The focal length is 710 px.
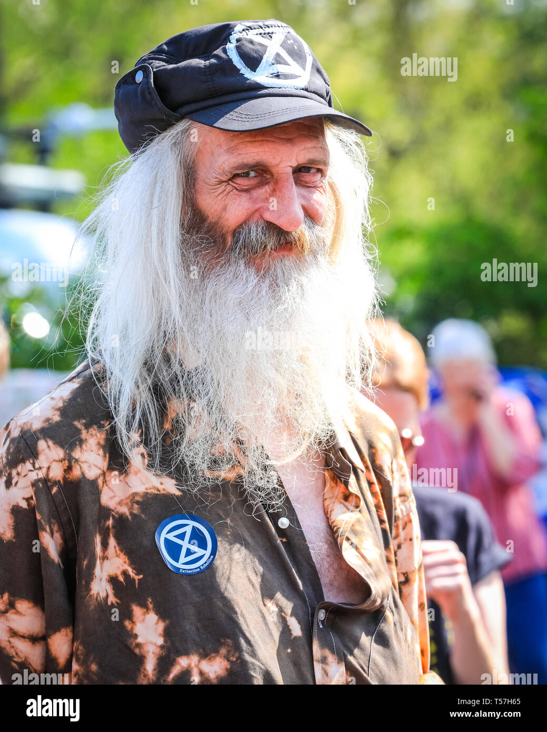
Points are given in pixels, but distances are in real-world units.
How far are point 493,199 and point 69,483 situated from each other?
35.6 feet

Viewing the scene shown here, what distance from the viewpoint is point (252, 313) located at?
73.1 inches

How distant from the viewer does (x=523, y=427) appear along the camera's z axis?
454cm

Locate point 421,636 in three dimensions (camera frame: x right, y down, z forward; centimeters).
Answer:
(41, 75, 198)

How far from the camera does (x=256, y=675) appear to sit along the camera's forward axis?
59.2 inches

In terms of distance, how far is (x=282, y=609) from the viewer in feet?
5.19

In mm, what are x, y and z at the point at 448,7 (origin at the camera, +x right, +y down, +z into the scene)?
(2928, -6011, 11938)

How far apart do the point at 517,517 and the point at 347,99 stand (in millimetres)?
8111

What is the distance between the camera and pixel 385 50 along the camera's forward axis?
11969 millimetres

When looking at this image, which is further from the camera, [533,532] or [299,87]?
[533,532]

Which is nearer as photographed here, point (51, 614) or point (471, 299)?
point (51, 614)

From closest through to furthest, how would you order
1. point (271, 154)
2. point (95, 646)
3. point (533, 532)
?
1. point (95, 646)
2. point (271, 154)
3. point (533, 532)

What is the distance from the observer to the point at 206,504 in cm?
163

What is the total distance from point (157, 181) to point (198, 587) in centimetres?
100

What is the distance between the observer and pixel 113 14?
35.0 ft

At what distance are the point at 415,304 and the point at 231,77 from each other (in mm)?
6184

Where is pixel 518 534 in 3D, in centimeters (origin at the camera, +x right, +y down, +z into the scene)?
(137, 94, 400)

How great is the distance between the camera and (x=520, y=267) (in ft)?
30.6

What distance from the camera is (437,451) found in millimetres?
4164

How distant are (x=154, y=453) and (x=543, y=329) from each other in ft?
27.6

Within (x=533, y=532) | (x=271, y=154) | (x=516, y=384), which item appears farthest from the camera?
(x=516, y=384)

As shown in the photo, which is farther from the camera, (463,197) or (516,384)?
(463,197)

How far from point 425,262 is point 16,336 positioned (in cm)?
514
